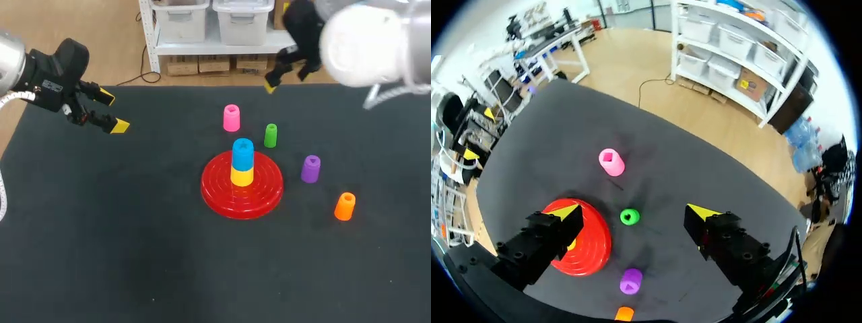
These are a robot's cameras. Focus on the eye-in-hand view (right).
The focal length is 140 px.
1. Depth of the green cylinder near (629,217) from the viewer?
213 millimeters.
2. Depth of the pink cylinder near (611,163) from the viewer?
241 millimeters.
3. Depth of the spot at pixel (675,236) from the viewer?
227 millimeters.
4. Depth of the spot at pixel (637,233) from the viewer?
237 millimeters.
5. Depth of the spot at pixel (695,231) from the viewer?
84 millimeters.
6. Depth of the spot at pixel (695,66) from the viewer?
1088 millimeters.
